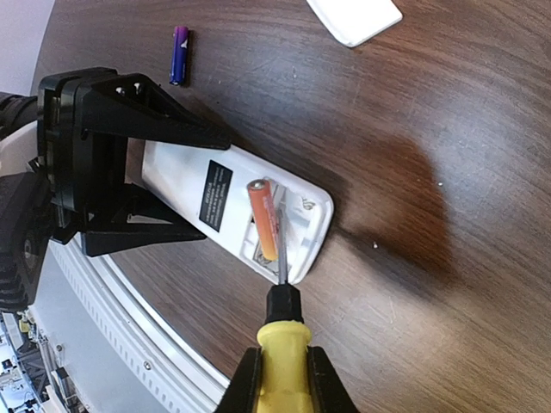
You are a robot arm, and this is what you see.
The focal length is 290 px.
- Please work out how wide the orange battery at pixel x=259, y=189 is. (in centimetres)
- 1.0 cm
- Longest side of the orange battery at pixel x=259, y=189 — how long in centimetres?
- 4.0 cm
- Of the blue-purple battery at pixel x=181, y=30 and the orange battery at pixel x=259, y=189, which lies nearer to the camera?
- The orange battery
